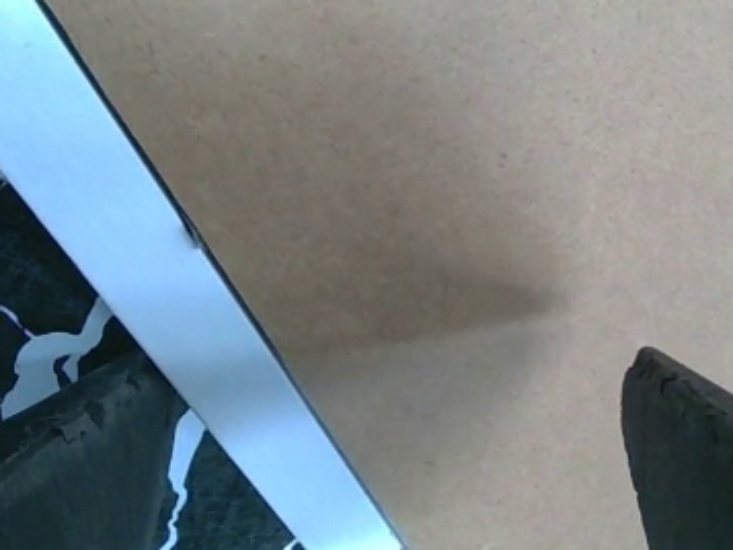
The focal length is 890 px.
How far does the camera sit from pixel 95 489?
115 mm

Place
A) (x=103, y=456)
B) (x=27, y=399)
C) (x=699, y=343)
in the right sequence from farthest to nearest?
(x=699, y=343)
(x=27, y=399)
(x=103, y=456)

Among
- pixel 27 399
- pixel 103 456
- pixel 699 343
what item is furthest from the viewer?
pixel 699 343

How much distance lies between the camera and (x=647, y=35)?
0.14 metres

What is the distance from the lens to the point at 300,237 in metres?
0.14

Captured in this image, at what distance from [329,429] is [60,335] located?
0.05 m

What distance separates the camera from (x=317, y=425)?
6.28 inches

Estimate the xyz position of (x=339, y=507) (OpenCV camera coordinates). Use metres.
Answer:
(-0.005, 0.045, 0.172)

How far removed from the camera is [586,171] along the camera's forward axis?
0.15 meters

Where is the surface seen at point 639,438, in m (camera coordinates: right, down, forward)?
(0.043, 0.026, 0.138)

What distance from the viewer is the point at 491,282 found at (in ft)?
0.51

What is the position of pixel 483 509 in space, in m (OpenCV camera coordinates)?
(0.025, 0.050, 0.188)

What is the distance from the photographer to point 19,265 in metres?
0.13

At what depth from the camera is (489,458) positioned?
18.0 centimetres

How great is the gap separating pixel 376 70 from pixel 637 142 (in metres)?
0.05

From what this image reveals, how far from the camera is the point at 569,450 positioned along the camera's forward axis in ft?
0.62

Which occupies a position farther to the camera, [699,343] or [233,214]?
[699,343]

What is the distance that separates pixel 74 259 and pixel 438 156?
5.6 centimetres

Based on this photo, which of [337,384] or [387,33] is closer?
[387,33]

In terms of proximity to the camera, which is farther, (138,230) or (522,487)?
(522,487)

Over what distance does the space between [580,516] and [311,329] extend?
0.299 feet

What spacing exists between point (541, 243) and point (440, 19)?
0.153ft

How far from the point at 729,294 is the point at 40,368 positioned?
13.3 cm
